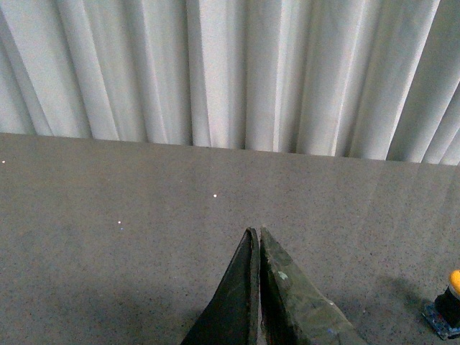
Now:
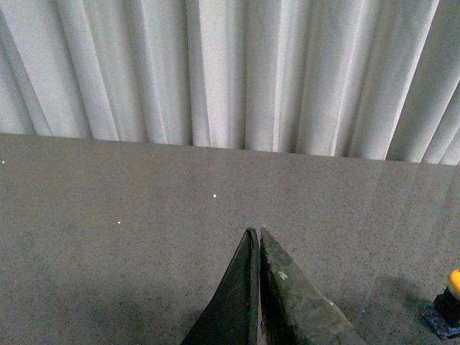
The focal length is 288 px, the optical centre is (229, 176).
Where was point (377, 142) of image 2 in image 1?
[378, 142]
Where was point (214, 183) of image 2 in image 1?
[214, 183]
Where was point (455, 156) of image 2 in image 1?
[455, 156]
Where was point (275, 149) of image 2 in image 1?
[275, 149]
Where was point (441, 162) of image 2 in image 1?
[442, 163]
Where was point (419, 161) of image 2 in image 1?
[419, 161]
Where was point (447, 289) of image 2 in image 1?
[448, 289]
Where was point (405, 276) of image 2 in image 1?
[406, 276]
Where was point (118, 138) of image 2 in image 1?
[119, 138]
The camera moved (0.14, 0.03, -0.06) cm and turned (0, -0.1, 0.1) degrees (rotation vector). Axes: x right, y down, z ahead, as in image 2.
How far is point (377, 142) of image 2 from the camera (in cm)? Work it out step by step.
In image 1: (378, 142)
Lens distortion: small
Corrected for the turn = (378, 142) rotated by (0, 0.1, -0.1) degrees = (379, 142)
Shift in x = 379 - 377 = 2 px, too small to triangulate
Depth by eye: about 63.9 cm
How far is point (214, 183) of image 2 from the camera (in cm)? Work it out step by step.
In image 1: (214, 183)
Lens distortion: small
Corrected for the turn = (214, 183) rotated by (0, 0.1, -0.1) degrees = (215, 183)
Shift in x = 215 - 214 = 1 px, too small to triangulate
Depth by eye: about 58.2 cm
